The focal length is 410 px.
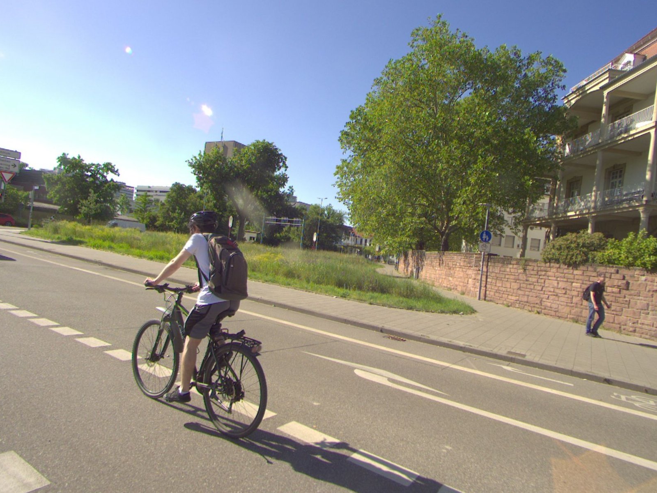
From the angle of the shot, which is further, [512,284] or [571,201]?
[571,201]

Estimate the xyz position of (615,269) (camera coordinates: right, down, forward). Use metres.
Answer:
(10.05, 0.78, 13.86)

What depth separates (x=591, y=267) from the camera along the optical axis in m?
14.6

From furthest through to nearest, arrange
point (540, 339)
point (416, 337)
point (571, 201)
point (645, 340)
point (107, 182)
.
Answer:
point (107, 182), point (571, 201), point (645, 340), point (540, 339), point (416, 337)

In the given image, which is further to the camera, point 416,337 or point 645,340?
point 645,340

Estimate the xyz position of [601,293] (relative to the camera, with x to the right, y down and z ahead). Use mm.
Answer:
(8151, 1350, 11829)

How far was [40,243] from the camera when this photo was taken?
909 inches

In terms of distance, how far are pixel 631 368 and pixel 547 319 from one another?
7.06 metres

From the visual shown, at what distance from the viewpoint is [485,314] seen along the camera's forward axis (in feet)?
47.2

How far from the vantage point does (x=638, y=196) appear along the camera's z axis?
26.8 m

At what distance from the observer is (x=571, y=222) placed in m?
31.2

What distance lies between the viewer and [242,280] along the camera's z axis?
3.16 m

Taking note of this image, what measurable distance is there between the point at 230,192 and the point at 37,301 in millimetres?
32362

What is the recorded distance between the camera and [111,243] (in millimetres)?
25085

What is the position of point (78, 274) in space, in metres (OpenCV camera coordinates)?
(-7.87, 0.85, 12.98)

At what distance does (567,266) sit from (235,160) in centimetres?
3056

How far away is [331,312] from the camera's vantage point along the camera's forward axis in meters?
11.1

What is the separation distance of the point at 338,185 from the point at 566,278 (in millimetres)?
32647

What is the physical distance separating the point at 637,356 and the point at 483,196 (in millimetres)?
17685

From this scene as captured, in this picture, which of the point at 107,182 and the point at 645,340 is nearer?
the point at 645,340

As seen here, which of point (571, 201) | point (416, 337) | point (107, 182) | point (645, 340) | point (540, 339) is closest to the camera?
point (416, 337)

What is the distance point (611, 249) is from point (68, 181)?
239ft

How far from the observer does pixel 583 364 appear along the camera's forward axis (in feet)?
26.1
